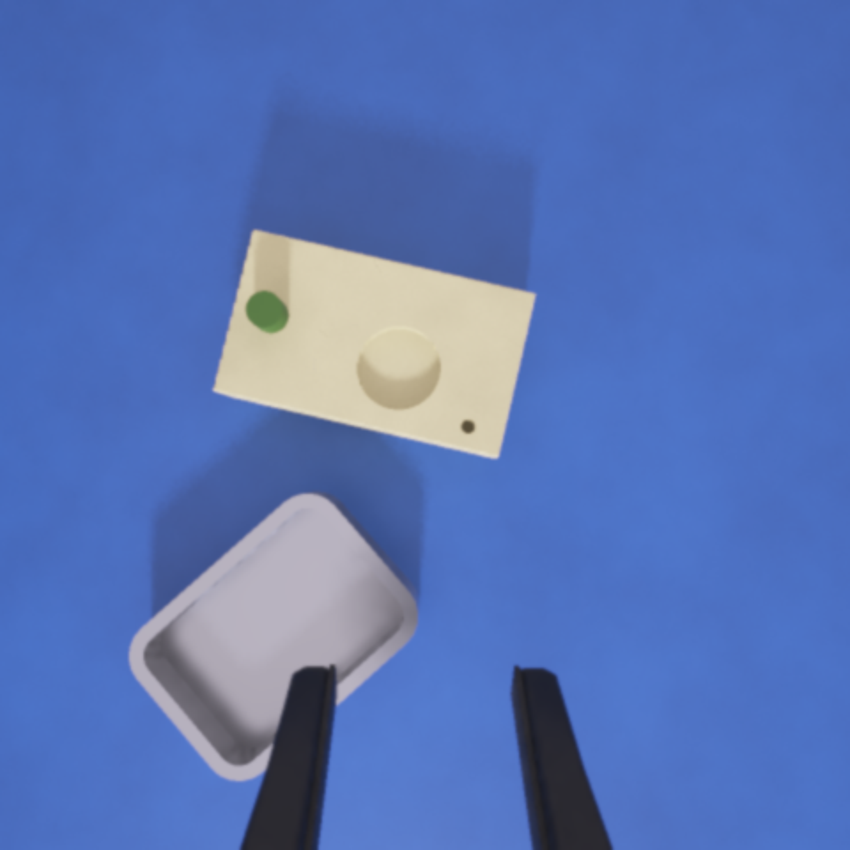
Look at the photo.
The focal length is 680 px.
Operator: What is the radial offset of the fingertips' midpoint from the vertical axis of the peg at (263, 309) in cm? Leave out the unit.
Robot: 10.0
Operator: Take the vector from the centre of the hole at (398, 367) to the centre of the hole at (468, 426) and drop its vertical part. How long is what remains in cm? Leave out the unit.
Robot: 3.2
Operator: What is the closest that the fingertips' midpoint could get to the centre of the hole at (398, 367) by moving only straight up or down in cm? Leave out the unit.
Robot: 6.6
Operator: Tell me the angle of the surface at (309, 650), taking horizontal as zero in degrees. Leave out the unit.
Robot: 0
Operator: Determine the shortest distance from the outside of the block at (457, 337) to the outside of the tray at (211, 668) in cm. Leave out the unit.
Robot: 2.7
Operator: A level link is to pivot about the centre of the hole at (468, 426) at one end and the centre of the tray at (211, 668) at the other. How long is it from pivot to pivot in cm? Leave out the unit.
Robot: 10.0
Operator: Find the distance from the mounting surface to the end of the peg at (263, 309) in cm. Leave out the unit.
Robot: 1.0
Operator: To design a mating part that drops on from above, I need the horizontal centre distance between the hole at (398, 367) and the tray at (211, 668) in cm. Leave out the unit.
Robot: 10.3
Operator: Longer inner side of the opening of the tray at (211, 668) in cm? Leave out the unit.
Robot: 8.2
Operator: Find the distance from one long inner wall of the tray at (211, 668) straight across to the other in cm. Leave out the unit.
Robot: 5.5
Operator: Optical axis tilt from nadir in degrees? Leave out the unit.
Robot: 3
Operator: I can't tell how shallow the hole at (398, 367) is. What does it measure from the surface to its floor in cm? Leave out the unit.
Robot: 0.5
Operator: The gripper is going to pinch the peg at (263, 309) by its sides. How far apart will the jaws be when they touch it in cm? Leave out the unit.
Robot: 1.3
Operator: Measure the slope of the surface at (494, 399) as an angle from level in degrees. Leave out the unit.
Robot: 0
